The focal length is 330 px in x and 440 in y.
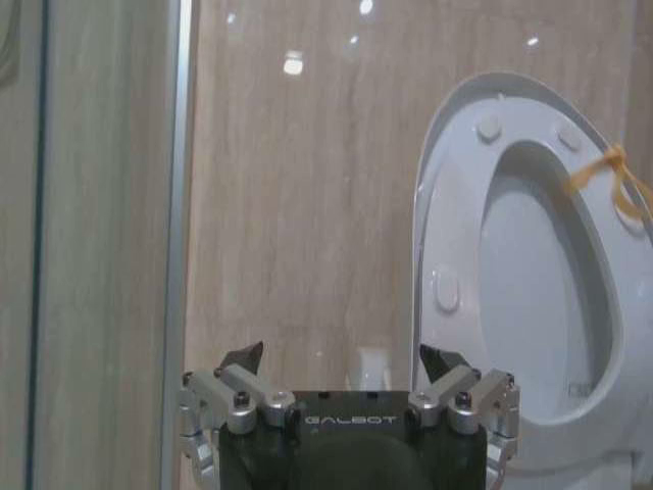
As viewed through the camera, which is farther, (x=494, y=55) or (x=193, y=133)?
(x=494, y=55)

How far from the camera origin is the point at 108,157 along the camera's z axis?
703 millimetres

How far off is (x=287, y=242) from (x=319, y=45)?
35.8cm

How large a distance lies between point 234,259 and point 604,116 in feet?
3.188

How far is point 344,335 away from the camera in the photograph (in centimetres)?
76.5

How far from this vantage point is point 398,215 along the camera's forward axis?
2.550 feet

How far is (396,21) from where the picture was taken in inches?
31.20

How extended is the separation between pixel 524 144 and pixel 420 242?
0.206 m

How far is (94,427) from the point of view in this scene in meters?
0.643

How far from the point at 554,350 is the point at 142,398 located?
0.767m

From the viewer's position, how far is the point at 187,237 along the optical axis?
72.9 centimetres

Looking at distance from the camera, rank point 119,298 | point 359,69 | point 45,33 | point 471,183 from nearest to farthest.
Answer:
point 45,33, point 471,183, point 119,298, point 359,69

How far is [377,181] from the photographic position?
2.539ft

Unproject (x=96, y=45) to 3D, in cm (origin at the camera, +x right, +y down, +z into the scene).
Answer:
(-51.1, -33.8, 70.9)

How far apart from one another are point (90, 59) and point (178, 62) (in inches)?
7.81

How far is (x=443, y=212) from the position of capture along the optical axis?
452mm

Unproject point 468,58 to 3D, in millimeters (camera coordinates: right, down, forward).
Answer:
(341, -358, 806)

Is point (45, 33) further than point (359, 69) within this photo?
No

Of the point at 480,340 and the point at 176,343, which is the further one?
the point at 176,343

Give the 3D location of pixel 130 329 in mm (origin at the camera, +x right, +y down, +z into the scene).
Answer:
(-419, 121, 681)

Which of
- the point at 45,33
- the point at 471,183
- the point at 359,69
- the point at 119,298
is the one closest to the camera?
the point at 45,33

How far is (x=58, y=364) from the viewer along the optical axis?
2.232ft

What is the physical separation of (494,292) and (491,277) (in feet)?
0.060
